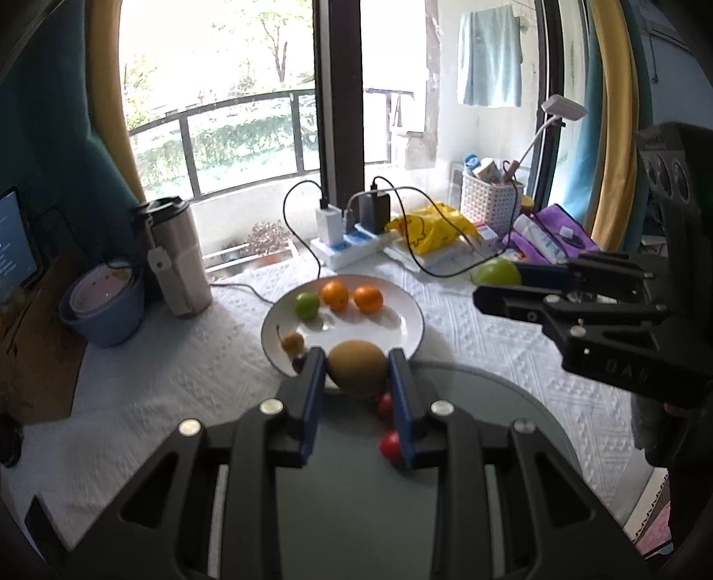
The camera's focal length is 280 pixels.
z offset the yellow bag at 428,231 from the white plate at 410,321 (m): 0.094
z offset the white basket at 486,195 from the round dark mat at 491,402 (m): 0.197
z offset the small green fruit at 307,305 from the yellow-brown fruit at 356,366 (m): 0.215
closer to camera (the steel tumbler at 175,258 vs the spot at 415,413): spot at 415,413
range to the small yellow fruit at 293,342 (m): 0.280
true distance the steel tumbler at 175,258 to the yellow bag at 428,231 (m): 0.358
nearest to cam (the spot at 185,371|the spot at 197,438): spot at 197,438
